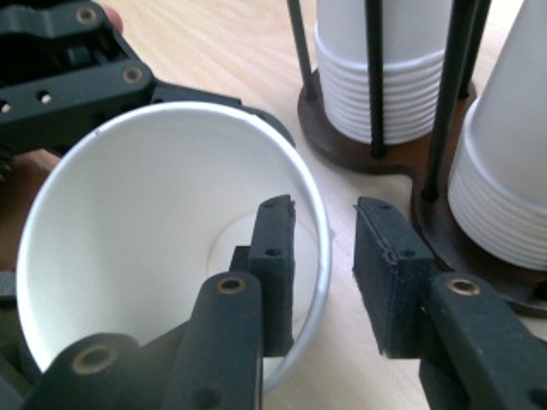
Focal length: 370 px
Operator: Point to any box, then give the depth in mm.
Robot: Not in frame
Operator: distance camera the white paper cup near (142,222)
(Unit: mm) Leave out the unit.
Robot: 109
